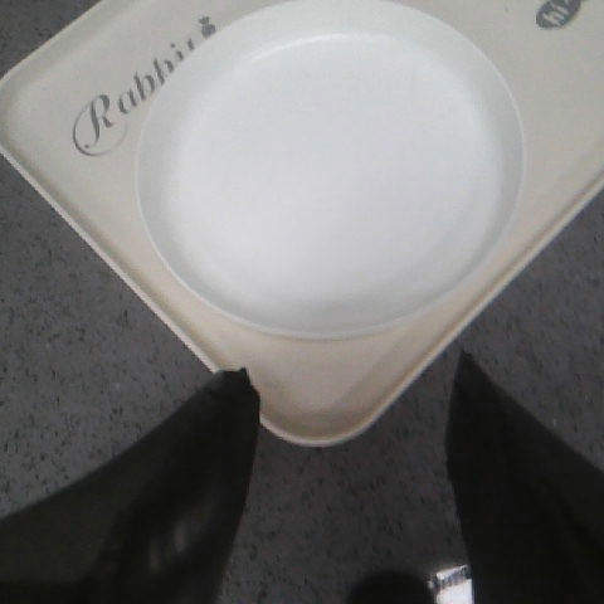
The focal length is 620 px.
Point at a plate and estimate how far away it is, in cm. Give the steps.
Position in the image: (331, 154)
Opposite edges: (136, 169), (522, 169)
Span in the image = 522 − 136 = 386 px
Actual span ≈ 18.4 cm
Depth = focal length × actual span ÷ span in the image = 620 × 18.4 ÷ 386 = 29.6 cm
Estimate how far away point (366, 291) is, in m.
0.287
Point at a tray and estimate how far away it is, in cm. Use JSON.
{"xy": [599, 72], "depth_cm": 32.1}
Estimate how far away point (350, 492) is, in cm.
26.2
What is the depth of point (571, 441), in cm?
26.4
